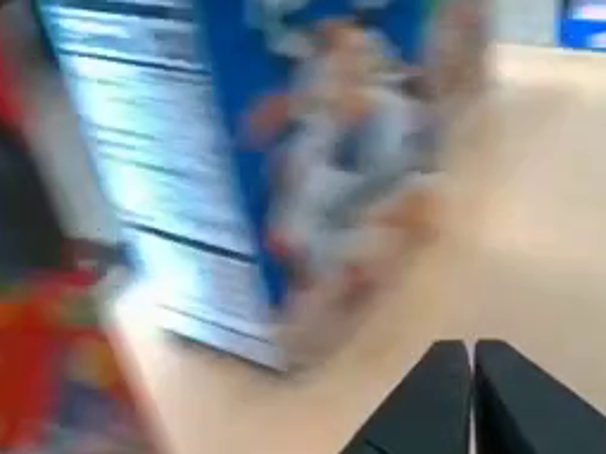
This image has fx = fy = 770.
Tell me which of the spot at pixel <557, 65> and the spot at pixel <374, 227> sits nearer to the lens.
spot at pixel <374, 227>
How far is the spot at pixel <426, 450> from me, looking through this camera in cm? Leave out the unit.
6.9
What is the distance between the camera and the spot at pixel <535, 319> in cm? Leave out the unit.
18.1
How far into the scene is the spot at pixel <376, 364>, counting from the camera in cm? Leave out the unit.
17.7
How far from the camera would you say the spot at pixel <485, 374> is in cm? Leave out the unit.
8.9
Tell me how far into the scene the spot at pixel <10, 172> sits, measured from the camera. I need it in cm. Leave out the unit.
11.9
